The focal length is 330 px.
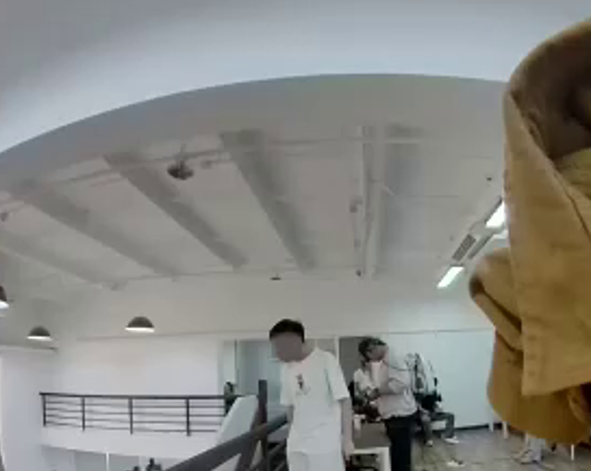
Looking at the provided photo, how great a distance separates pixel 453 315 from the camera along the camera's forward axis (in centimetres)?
592.2

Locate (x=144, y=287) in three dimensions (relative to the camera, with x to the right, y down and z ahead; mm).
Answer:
(-3342, 1012, 7241)

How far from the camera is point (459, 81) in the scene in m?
0.883

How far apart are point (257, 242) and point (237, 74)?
5.045 metres

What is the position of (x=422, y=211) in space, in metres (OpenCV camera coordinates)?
(1.684, -0.378, 4.288)

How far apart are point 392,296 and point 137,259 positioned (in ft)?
15.939

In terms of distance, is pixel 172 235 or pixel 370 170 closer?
pixel 370 170

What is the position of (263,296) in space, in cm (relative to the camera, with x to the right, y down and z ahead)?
(-67.5, 123.4, 687.1)

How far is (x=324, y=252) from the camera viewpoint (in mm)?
6174

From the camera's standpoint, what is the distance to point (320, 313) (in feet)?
21.486

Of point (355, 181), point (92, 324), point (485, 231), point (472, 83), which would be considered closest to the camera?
point (472, 83)

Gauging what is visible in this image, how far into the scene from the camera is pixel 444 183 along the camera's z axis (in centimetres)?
363.6

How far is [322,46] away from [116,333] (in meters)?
7.708

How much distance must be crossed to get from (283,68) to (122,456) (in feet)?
27.106

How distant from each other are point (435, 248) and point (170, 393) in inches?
239.47

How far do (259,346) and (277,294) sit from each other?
3.781 feet

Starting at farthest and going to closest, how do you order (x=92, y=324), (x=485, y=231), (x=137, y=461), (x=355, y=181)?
1. (x=92, y=324)
2. (x=137, y=461)
3. (x=355, y=181)
4. (x=485, y=231)

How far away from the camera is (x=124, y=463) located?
238.35 inches

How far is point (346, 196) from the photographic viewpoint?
14.205 feet

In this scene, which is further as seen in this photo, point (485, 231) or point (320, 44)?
point (485, 231)

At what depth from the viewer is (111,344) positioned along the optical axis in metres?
6.950

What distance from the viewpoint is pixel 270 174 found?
4060mm

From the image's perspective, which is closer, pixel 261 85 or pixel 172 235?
pixel 261 85
